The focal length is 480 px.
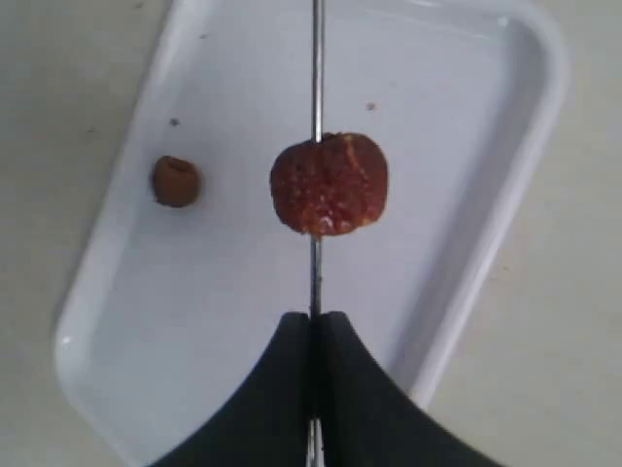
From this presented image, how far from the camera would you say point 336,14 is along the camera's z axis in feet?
0.700

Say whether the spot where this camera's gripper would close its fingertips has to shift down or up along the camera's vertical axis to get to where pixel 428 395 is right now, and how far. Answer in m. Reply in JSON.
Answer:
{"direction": "down", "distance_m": 0.032}

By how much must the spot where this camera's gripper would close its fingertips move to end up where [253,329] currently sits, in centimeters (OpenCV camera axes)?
(-2.7, 1.9, 9.9)

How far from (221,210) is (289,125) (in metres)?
0.054

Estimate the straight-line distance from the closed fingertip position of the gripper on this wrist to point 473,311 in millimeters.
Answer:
80

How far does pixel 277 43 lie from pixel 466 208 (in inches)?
4.68

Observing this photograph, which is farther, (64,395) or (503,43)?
(64,395)

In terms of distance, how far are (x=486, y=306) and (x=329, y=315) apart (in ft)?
0.277

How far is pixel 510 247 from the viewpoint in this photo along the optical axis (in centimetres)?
17.2

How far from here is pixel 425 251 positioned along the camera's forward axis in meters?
0.185

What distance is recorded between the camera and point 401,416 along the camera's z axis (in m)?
0.073

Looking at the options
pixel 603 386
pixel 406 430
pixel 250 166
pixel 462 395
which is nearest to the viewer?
pixel 406 430

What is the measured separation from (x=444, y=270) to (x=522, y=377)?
1.72 inches

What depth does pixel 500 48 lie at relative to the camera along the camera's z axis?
179mm

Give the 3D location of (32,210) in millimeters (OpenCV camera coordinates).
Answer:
(-180, -3, 314)

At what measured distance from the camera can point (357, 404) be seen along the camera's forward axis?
77mm

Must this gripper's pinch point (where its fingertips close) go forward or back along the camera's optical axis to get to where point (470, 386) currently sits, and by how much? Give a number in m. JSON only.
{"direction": "forward", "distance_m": 0.053}

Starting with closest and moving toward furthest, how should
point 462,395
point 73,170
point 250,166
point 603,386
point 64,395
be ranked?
point 603,386 → point 462,395 → point 250,166 → point 64,395 → point 73,170

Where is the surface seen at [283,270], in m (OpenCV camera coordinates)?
(-0.012, 0.025, 0.214)

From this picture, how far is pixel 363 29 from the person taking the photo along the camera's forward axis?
8.13 inches

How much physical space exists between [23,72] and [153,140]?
14.7 cm

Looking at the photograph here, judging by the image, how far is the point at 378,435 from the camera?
0.223 feet

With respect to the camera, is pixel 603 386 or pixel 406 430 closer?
pixel 406 430

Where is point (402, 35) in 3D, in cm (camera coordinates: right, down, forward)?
(3.8, -7.3, 19.8)

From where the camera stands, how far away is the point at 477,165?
17.9 centimetres

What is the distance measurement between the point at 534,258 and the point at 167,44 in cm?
20.4
